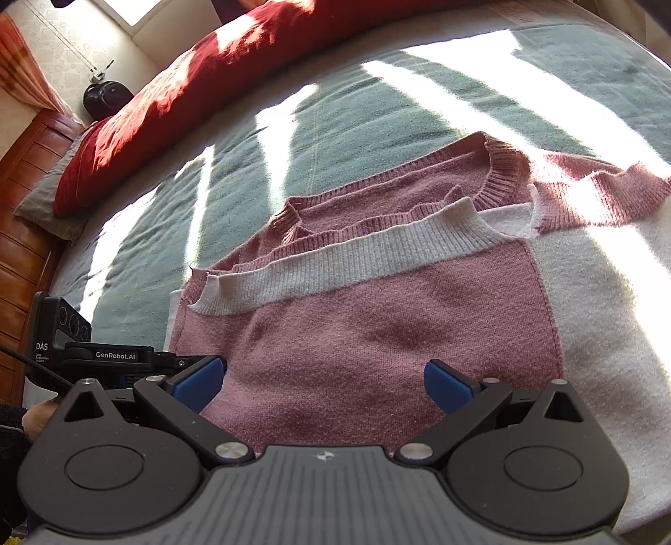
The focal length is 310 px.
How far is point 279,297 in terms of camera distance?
0.24m

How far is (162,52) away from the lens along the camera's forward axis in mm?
1647

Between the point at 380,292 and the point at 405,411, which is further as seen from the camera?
the point at 380,292

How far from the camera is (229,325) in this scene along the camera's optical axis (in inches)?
10.31

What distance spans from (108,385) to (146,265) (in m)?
0.29

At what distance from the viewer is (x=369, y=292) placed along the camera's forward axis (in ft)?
0.65

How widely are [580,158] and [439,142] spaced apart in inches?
5.20

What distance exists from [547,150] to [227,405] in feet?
1.12

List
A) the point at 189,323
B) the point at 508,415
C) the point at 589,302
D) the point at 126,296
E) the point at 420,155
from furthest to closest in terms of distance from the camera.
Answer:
the point at 126,296, the point at 189,323, the point at 420,155, the point at 589,302, the point at 508,415

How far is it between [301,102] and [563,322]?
1.493 ft

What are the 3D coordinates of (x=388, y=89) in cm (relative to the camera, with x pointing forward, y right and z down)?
(33.4, 8.0, -25.2)

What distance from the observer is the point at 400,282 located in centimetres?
19.1

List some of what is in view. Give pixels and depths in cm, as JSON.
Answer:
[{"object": "long red pillow", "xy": [201, 79], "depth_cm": 54.8}, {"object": "bed", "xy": [377, 92], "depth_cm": 34.1}]

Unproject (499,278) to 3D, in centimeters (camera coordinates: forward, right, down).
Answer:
(16.0, 10.0, -0.5)

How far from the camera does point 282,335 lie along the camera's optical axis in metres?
0.22

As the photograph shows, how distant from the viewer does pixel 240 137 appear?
47.5cm

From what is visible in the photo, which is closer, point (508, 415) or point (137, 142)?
point (508, 415)

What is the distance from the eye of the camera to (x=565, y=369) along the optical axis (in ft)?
0.40
